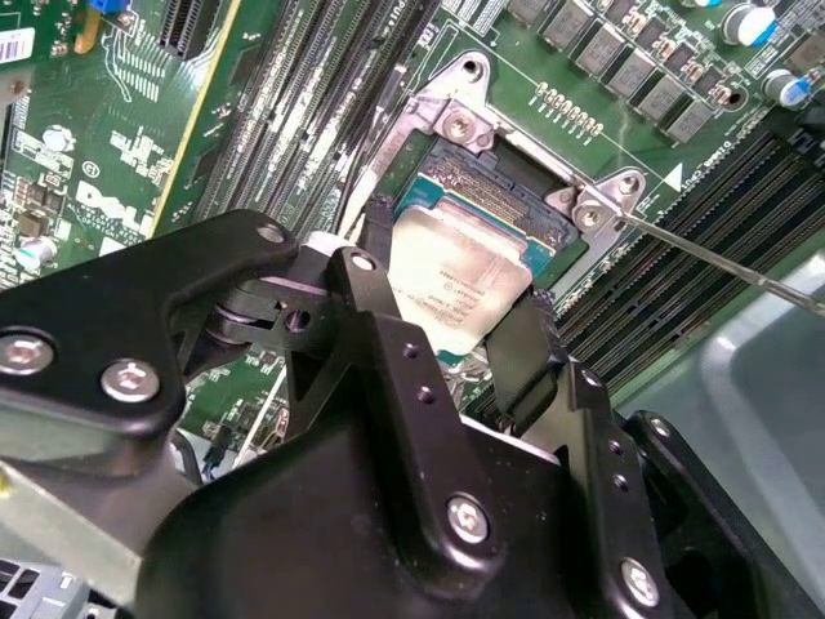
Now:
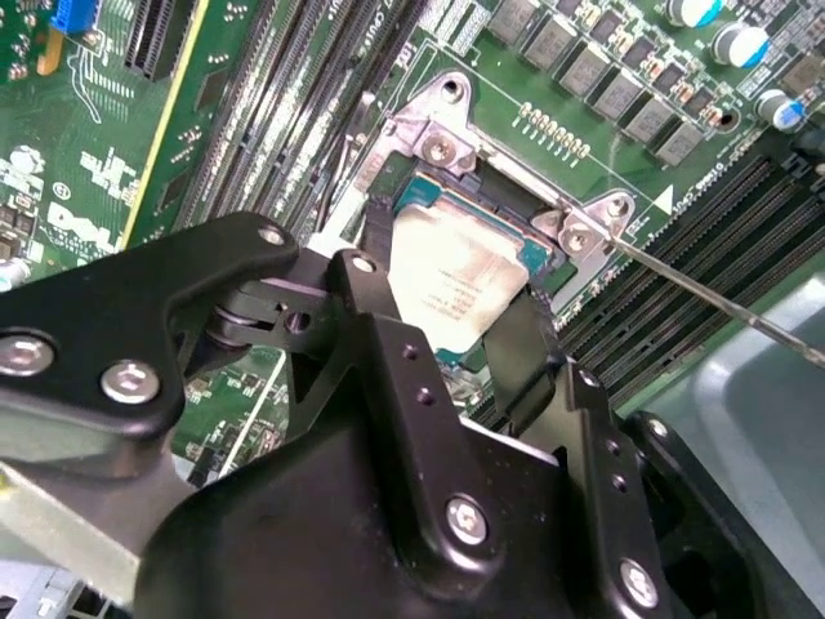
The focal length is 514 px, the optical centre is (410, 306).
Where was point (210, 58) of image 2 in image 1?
[245, 35]
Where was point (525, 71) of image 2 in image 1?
[542, 51]
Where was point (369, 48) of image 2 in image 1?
[393, 28]
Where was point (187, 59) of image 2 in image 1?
[226, 34]
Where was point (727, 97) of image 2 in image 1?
[735, 76]
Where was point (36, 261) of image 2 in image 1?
[63, 239]
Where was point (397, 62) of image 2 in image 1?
[420, 42]
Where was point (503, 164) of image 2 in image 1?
[520, 141]
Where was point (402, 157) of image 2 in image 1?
[422, 135]
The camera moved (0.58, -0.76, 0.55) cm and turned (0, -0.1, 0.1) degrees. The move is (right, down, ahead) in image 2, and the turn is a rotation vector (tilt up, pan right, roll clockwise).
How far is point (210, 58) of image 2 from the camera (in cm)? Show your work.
In image 1: (245, 35)
Lens distortion: small
Corrected for the turn = (245, 35) rotated by (0, 0.1, -0.1) degrees = (246, 35)
Parallax in x = 246 - 210 = 36 px
Pixels from centre = 246 - 410 = -164 px
Depth = (focal length * move right - pixels from centre * move ahead) / parallax = (514 * 0.58 - (-164) * 0.55) / 36 = (298.12 - (-90.2)) / 36 = 388.32 / 36 = 10.8 cm
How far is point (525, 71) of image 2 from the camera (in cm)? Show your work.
In image 1: (542, 51)
Lens distortion: small
Corrected for the turn = (542, 51) rotated by (0, 0.1, -0.1) degrees = (543, 51)
Parallax in y = 51 - 71 = -20 px
Pixels from centre = 51 - 306 = -255 px
Depth = (focal length * move down - pixels from centre * move ahead) / parallax = (514 * (-0.76) - (-255) * 0.55) / (-20) = (-390.64 - (-140.25)) / (-20) = -250.39 / (-20) = 12.5 cm
